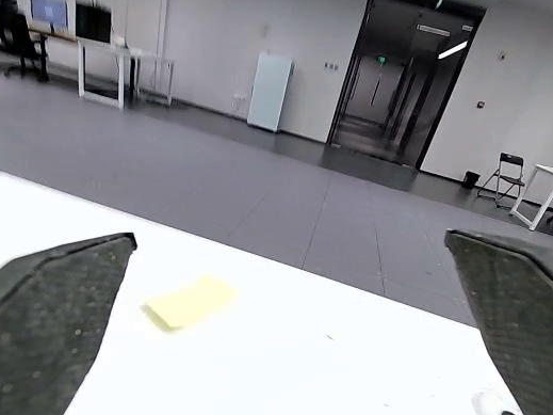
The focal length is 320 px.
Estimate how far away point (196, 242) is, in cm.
46.1
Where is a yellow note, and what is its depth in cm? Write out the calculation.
Position in the image: (190, 300)
Edges: (151, 319), (231, 287)
Span in pixels = sqrt((231 - 151)^2 + (319 - 287)^2) = 86 px
Actual span ≈ 9.5 cm
Depth = focal length * actual span / span in pixels = 320 * 9.5 / 86 = 35.3 cm
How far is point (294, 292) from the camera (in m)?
0.416
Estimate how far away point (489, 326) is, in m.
0.078
